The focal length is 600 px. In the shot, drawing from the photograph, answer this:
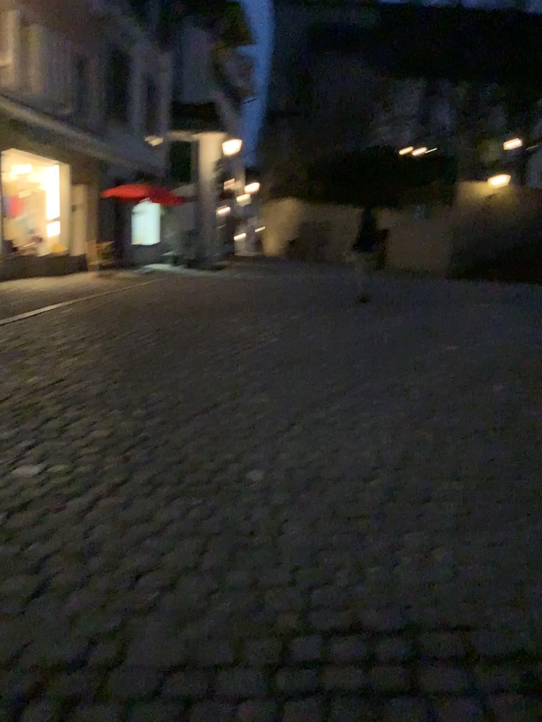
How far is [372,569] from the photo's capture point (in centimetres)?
220

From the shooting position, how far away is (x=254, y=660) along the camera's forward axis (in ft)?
5.81

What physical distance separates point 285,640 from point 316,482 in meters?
1.13

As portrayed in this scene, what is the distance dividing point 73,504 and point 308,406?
71.9 inches

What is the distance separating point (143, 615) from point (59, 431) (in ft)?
6.51

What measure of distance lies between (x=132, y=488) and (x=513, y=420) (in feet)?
7.85

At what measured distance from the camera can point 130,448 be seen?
3408mm

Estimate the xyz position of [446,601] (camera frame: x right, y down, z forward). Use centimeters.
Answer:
(59, 84, 202)

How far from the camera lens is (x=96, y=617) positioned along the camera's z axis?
6.46 feet

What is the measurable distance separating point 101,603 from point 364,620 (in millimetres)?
883

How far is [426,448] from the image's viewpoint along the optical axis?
3348mm

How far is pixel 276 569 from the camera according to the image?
7.26 feet

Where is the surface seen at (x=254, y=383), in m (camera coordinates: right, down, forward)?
(-0.12, 0.24, 4.71)

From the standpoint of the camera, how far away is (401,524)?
2.52m

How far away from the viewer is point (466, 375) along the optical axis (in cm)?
492

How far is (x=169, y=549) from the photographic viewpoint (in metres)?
2.36

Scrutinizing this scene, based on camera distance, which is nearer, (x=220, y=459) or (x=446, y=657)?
(x=446, y=657)

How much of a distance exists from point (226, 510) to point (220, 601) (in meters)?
0.64

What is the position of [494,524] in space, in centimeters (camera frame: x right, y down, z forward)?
(94, 72, 252)
